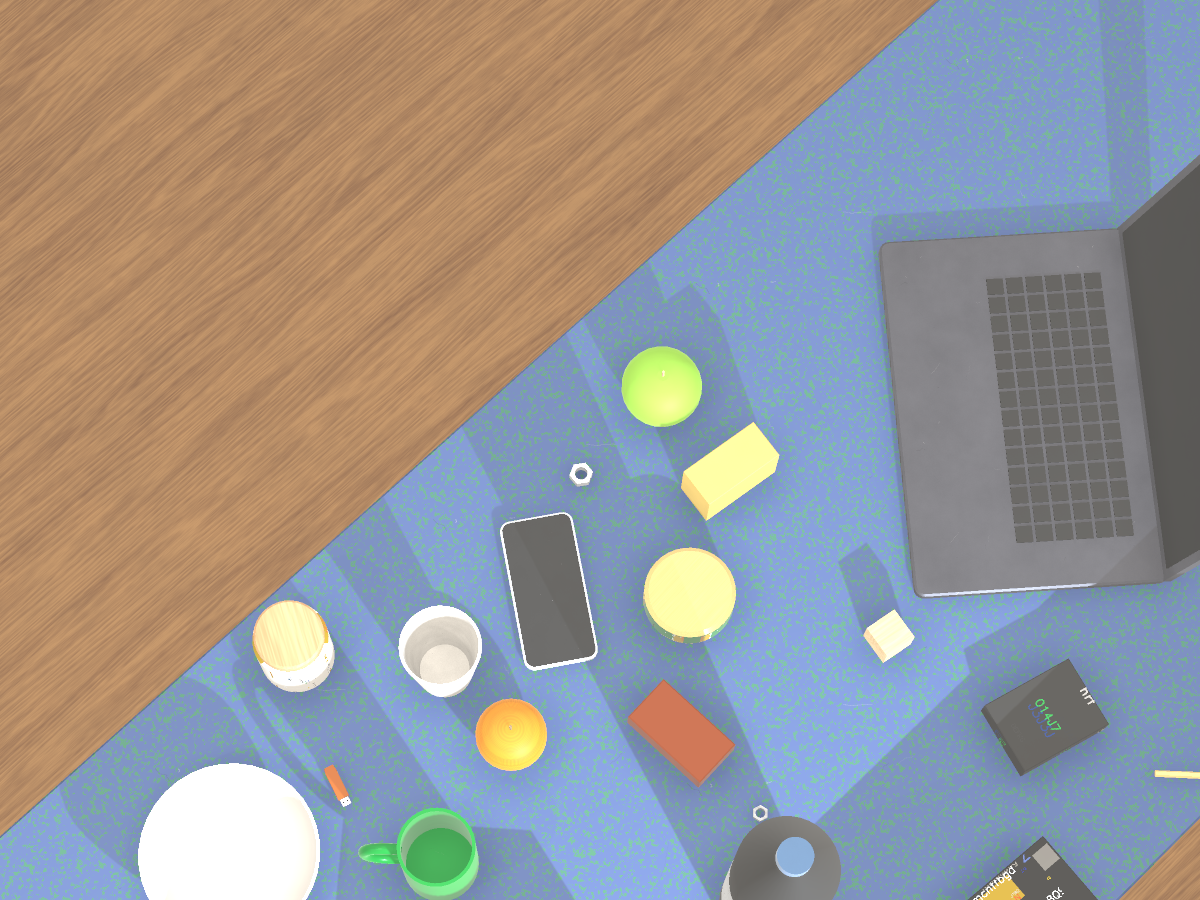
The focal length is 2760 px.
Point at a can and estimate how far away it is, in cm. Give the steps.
Pixel: (689, 595)
Opposite edges: (689, 548), (689, 642)
Size in the image = 642 − 548 = 94 px
Actual size ≈ 8.8 cm
Depth = focal length × actual size ÷ size in the image = 2760 × 8.8 ÷ 94 = 258.4 cm
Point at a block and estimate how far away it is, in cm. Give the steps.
Pixel: (681, 733)
Opposite edges: (644, 699), (717, 766)
Size in the image = √((717 − 644)² + (766 − 699)²) = 99 px
Actual size ≈ 9.0 cm
Depth = focal length × actual size ÷ size in the image = 2760 × 9.0 ÷ 99 = 250.9 cm
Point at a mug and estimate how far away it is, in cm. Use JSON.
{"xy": [431, 854], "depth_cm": 250.8}
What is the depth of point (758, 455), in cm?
256.2
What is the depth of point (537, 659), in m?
2.56
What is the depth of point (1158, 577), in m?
2.58
